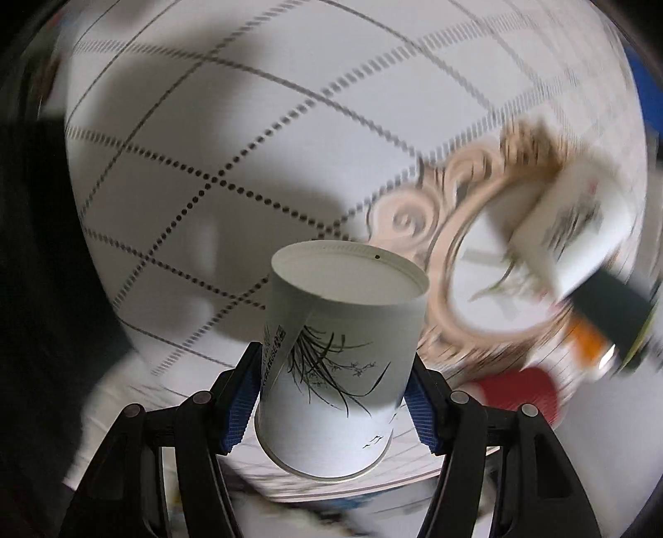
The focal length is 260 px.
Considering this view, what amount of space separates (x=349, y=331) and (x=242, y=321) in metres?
0.10

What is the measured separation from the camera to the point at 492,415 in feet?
0.21

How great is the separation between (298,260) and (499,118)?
14.5 cm

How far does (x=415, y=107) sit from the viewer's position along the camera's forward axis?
10.3 cm

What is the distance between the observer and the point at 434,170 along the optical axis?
12.0 cm

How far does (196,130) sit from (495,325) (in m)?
0.25

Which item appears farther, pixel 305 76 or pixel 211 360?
pixel 211 360

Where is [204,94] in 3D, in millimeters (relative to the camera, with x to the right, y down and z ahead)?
(-62, -92, 90)

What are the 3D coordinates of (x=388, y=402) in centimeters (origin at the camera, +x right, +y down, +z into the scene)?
(2.2, 4.5, 8.5)

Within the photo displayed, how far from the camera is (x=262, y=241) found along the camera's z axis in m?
0.13

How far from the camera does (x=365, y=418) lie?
0.271 feet

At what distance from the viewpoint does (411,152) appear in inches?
4.50

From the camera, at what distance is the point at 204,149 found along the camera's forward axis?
0.10m

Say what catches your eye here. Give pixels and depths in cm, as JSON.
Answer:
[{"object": "white paper cup", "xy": [340, 352], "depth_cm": 7.3}, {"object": "white round table", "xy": [248, 123], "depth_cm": 10.1}]

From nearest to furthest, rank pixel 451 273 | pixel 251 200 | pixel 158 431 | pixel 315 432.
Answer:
1. pixel 158 431
2. pixel 315 432
3. pixel 251 200
4. pixel 451 273

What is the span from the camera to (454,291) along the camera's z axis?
15.9 cm

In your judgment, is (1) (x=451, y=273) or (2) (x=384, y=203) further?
(1) (x=451, y=273)

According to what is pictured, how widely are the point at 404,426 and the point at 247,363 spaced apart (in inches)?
8.95
